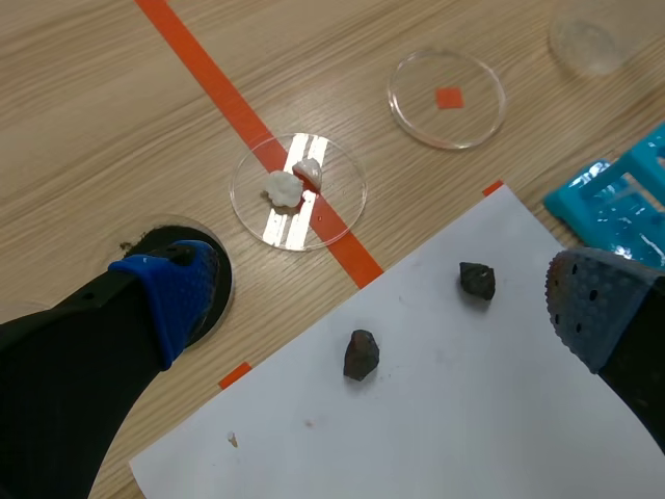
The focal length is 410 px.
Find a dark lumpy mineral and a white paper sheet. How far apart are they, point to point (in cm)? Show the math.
Dark lumpy mineral: pixel (361, 358), depth ≈ 22.7 cm
White paper sheet: pixel (476, 408), depth ≈ 24.1 cm
Offset across the image ≈ 7.7 cm
Depth offset = 24.1 - 22.7 = 1.4 cm
Total distance = √(offset across the image² + depth offset²) = √(7.7² + 1.4²) = 7.8 cm
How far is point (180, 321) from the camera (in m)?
0.098
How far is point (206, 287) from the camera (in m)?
0.110
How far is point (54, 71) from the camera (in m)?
0.296
